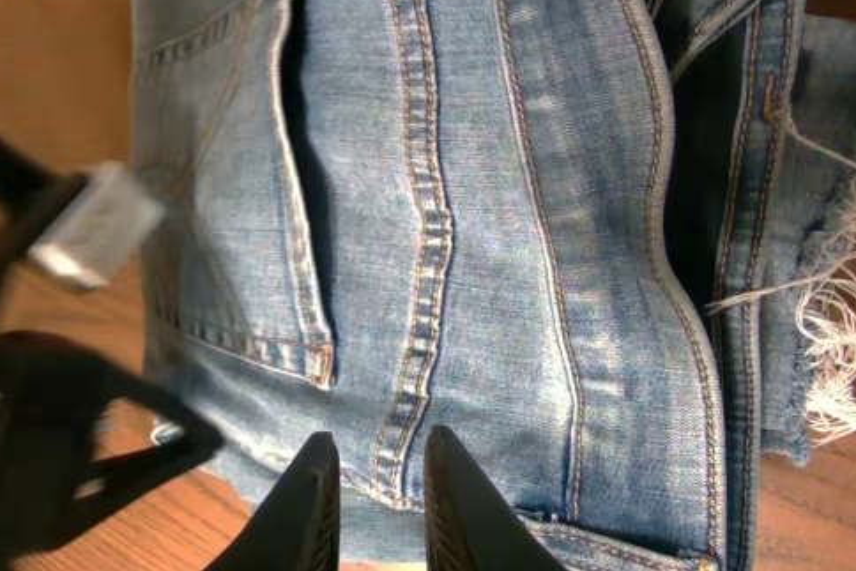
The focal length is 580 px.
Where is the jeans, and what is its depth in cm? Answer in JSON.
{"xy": [474, 170], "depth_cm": 20.8}
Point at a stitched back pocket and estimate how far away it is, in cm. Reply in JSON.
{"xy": [230, 280], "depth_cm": 27.2}
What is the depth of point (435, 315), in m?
0.228
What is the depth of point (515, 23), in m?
0.188
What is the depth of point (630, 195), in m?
0.178
